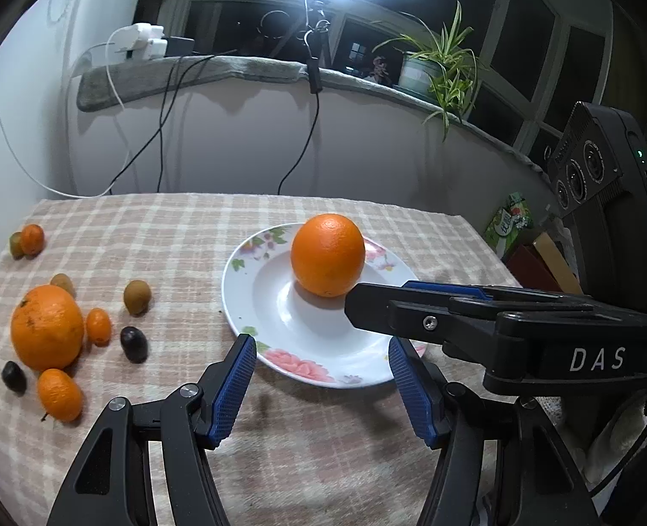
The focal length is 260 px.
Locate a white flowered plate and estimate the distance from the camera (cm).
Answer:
[259,302], 20.5 cm

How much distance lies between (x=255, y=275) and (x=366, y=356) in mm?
114

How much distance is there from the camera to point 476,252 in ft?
1.312

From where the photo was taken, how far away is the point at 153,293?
0.197 m

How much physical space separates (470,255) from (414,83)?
415 millimetres

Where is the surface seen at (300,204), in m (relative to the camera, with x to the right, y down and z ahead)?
(-0.033, -0.082, 0.363)

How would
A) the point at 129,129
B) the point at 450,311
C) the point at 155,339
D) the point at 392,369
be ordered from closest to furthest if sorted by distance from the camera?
the point at 450,311 → the point at 392,369 → the point at 155,339 → the point at 129,129

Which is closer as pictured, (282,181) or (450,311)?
(450,311)

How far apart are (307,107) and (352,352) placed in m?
0.421

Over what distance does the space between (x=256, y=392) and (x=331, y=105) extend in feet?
1.535

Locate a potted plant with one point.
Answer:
(438,67)

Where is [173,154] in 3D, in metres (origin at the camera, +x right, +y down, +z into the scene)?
(-0.280, -0.206, 0.404)

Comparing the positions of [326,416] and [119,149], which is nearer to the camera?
[326,416]

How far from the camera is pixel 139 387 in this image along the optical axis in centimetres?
13.4

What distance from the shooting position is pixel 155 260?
22.5 centimetres

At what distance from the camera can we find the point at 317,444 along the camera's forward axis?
0.142 m

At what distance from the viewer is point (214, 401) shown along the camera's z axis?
0.072 metres

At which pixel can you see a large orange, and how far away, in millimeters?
[328, 255], 205 millimeters

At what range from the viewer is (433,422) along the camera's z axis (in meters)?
0.064

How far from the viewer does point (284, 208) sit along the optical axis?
347 mm
